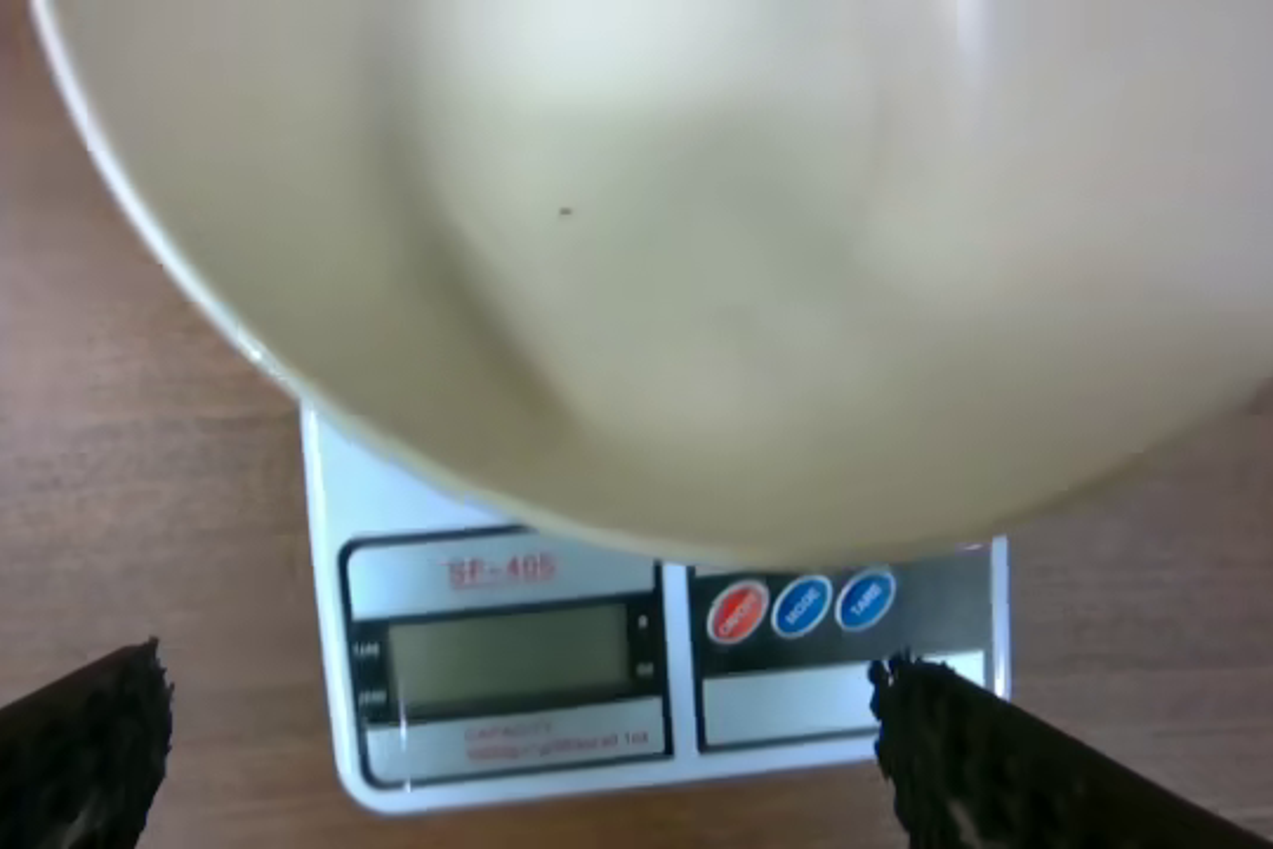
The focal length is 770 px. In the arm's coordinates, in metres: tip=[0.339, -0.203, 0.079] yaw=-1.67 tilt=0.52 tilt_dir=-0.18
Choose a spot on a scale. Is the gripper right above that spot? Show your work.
Scale: at (557, 668)
Going straight down, the gripper lands at: (523, 605)
Error right in the image ≈ 0.007 m
Error up in the image ≈ -0.013 m
Image right, in the arm's axes = (cos(yaw), sin(yaw)) = (cos(-1.67), sin(-1.67)) = (-0.099, -0.995)
Image up, in the arm's axes = (-sin(yaw), cos(yaw)) = (0.995, -0.099)
Move = error right · image right + error up · image up = 0.007 · (-0.099, -0.995) + (-0.013) · (0.995, -0.099) = (-0.014, -0.006) m
Goal = tip + move = (0.339, -0.203) + (-0.014, -0.006) = (0.325, -0.209) m
Distance to move = √((-0.014)² + (-0.006)²) = 0.015 m
Lined up (within 0.02 m)? 0.015 < 0.02, so yes
